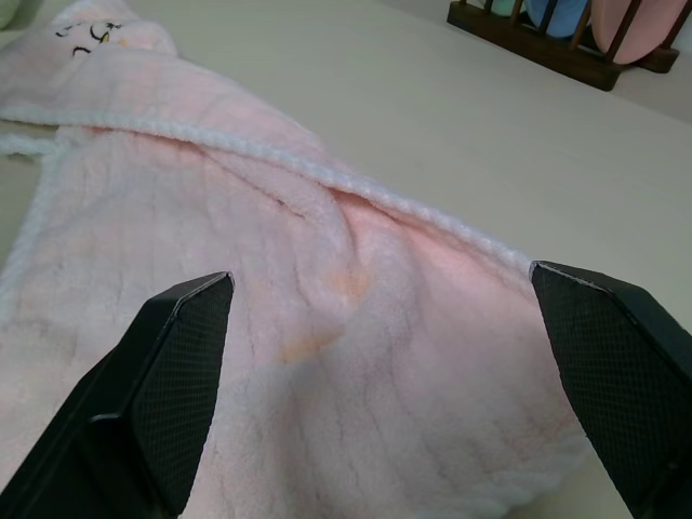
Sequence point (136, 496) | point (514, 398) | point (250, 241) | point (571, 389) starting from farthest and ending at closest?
point (250, 241) > point (514, 398) > point (571, 389) > point (136, 496)

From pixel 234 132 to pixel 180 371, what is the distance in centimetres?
17.6

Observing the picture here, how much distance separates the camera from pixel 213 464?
4.64 inches

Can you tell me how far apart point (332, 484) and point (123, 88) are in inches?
9.86

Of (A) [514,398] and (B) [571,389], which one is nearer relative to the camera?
(B) [571,389]

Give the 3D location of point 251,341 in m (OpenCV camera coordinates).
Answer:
(-0.030, 0.028, 0.146)

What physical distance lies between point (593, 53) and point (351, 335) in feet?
1.22

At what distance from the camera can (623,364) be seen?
0.224ft

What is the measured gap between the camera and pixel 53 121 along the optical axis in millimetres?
247

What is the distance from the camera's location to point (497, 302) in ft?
0.53

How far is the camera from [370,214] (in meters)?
0.20

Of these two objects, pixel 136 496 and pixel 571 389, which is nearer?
pixel 136 496

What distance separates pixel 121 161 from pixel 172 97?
51 millimetres

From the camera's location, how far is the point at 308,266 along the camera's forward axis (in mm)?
173

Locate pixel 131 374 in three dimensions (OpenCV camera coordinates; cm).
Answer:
(-3.0, 1.6, 6.0)

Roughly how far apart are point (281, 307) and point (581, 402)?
103 mm

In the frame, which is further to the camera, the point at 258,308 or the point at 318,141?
the point at 318,141

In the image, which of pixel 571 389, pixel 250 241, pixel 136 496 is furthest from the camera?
pixel 250 241

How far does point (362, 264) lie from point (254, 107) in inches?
4.82

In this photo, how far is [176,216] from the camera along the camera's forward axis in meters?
0.19

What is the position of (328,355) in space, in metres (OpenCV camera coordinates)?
(-0.004, 0.032, 0.143)

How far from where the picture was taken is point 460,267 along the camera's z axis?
175 mm

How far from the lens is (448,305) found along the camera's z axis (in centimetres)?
16.0
